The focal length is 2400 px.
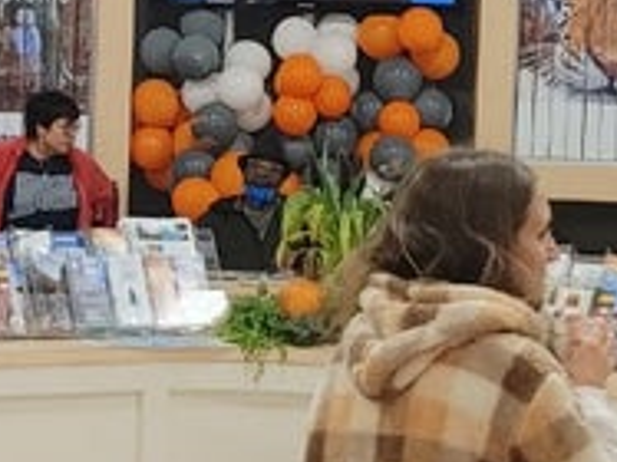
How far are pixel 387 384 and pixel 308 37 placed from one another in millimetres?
4486

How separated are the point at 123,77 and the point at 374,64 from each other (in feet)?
2.68

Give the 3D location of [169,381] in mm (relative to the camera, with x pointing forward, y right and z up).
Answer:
(5759, -332, -359)

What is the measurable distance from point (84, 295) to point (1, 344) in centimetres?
29

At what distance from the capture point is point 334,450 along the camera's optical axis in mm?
3172

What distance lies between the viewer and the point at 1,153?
7.00 metres

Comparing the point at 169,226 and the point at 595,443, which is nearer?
the point at 595,443

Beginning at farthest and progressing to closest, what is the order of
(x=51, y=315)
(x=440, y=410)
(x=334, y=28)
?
(x=334, y=28), (x=51, y=315), (x=440, y=410)

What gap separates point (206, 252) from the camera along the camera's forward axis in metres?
6.25

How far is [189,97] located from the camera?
7549mm

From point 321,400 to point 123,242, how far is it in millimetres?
2840

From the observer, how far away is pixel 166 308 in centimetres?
593

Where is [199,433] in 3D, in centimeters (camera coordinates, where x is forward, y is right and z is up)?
(579, -26, -49)

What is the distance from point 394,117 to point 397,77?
0.41 feet

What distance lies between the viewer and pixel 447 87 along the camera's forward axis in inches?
305

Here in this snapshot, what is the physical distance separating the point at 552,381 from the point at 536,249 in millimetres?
213

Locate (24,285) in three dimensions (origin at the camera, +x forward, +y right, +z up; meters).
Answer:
(5.83, -0.69, -0.13)

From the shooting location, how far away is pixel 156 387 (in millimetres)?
5753

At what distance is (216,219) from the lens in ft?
25.3

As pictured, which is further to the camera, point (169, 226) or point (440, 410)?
point (169, 226)

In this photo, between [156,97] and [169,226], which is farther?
[156,97]

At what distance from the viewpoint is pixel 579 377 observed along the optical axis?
128 inches

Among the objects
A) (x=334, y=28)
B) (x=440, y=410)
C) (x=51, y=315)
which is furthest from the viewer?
(x=334, y=28)
